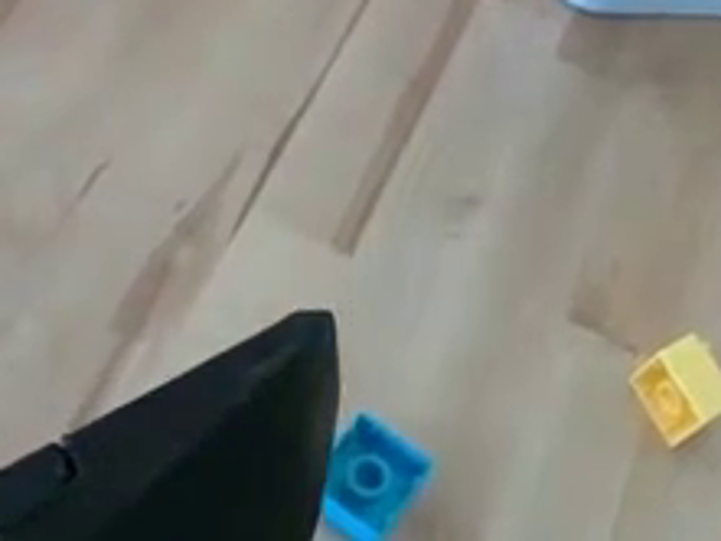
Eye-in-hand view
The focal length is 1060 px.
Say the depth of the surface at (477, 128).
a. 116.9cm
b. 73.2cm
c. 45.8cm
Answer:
c
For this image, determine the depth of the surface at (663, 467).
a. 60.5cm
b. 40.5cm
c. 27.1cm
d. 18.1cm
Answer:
b
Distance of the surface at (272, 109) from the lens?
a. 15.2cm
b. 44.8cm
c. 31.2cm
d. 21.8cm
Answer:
b
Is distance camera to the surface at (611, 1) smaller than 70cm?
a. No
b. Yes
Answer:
b
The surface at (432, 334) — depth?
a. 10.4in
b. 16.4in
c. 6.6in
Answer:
b
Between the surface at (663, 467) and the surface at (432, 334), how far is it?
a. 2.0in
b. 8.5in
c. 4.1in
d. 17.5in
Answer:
c
